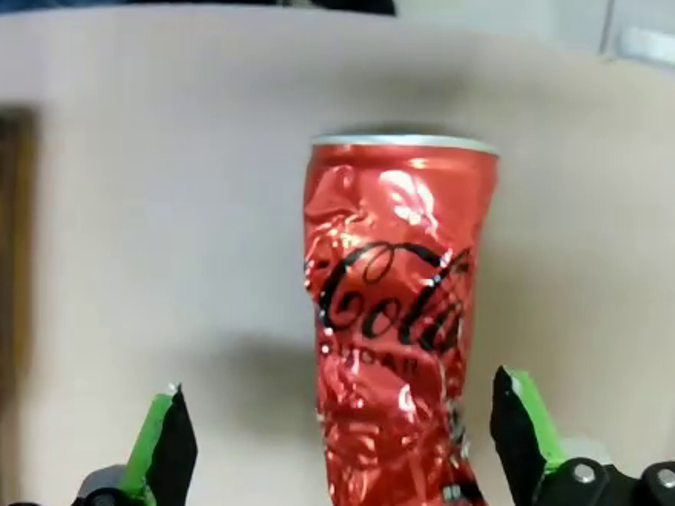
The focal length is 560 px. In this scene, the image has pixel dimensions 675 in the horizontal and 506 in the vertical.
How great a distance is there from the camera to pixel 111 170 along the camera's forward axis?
182mm

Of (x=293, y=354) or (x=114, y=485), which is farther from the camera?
(x=293, y=354)

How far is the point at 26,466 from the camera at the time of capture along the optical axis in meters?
0.20

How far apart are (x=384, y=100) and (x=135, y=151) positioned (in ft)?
0.28

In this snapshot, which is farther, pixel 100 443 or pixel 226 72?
pixel 100 443

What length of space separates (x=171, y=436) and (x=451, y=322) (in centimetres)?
7.2

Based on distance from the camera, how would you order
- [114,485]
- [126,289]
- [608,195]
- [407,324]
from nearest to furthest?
[114,485] → [407,324] → [608,195] → [126,289]

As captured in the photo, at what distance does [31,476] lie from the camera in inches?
8.02

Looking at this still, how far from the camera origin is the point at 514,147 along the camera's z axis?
0.552ft

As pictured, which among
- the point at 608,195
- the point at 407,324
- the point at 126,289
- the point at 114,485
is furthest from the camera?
the point at 126,289

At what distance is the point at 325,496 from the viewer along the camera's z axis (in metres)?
0.19

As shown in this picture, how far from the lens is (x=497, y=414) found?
0.14 meters

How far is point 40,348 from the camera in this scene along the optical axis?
0.20 m

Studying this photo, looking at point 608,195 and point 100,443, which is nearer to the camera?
point 608,195

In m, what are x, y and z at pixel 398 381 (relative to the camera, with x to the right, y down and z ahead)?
(0.015, 0.031, 0.134)

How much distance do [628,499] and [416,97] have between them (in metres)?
0.13

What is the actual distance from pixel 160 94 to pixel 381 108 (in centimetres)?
7.4

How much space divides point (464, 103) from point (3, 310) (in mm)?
174

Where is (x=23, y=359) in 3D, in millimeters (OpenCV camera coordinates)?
(-125, 42, 197)

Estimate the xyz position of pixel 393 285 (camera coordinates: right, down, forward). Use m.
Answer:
(0.013, 0.008, 0.129)

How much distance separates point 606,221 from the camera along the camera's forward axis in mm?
167

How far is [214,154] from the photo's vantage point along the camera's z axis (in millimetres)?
178

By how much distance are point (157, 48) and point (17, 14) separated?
0.07 m
